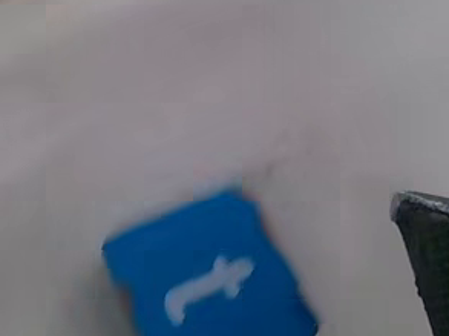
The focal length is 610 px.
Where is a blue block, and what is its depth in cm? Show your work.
Location: (216, 306)
Edges: (134, 325), (279, 254)
Size in the image = √((279 − 134)² + (325 − 254)²) = 161 px
True size ≈ 2.8 cm
Depth = focal length × true size ÷ size in the image = 610 × 2.8 ÷ 161 = 10.6 cm
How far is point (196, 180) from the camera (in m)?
0.12
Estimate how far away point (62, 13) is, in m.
0.14
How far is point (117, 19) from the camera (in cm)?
13.7
